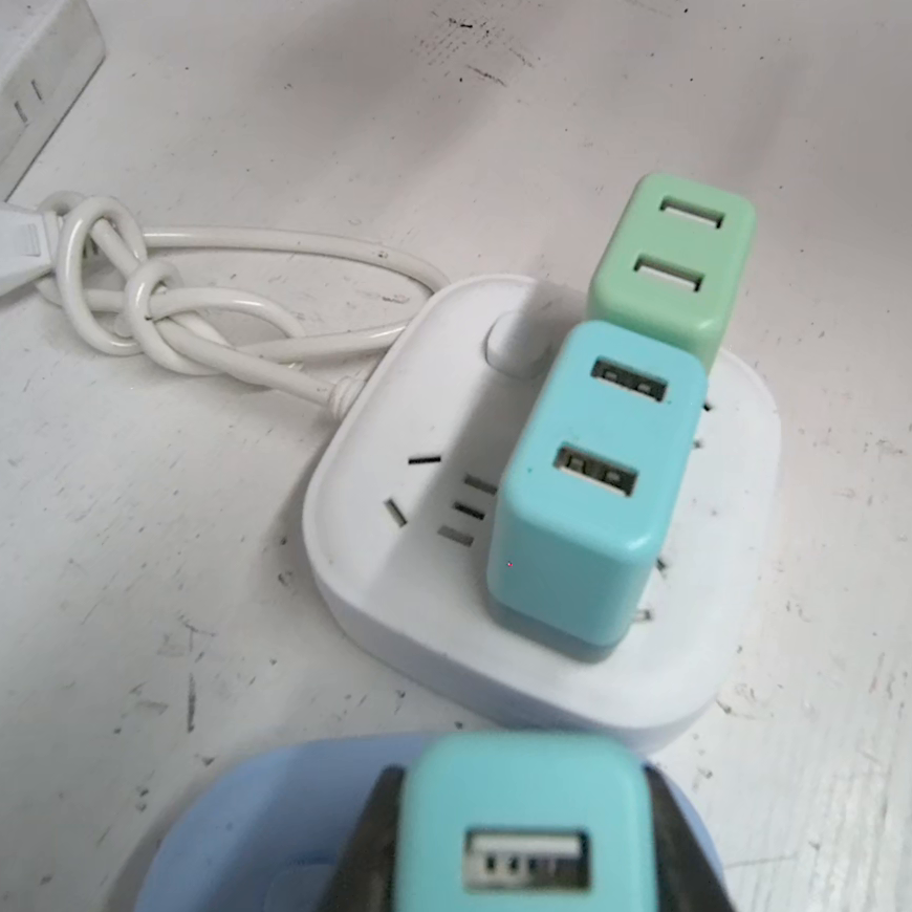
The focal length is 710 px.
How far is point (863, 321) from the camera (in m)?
0.232
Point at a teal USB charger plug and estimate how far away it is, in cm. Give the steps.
Pixel: (524, 904)
Opposite edges: (393, 887), (656, 887)
Span in the image = 656 - 393 = 263 px
Physical span ≈ 2.6 cm
Depth = focal length · physical span / span in the image = 710 · 2.6 / 263 = 7.0 cm
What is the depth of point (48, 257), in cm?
20.8
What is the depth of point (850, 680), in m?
0.167
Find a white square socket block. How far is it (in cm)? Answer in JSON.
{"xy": [398, 498], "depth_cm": 15.4}
